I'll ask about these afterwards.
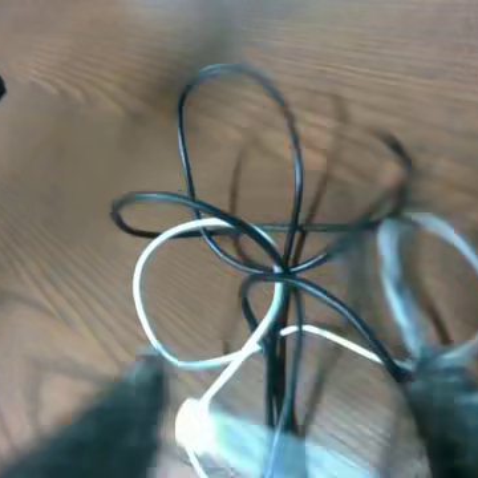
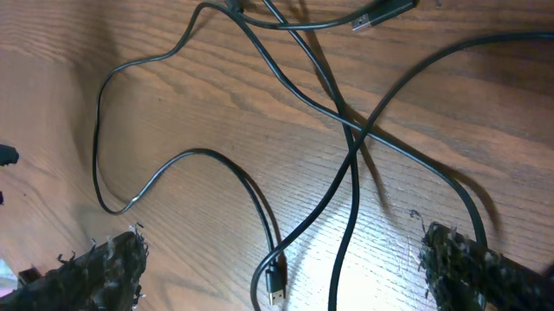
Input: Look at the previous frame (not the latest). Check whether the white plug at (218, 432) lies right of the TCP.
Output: No
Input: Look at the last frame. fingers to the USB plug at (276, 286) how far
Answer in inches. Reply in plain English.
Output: Measured from the fingertips, the USB plug at (276, 286) is 6.1 in away.
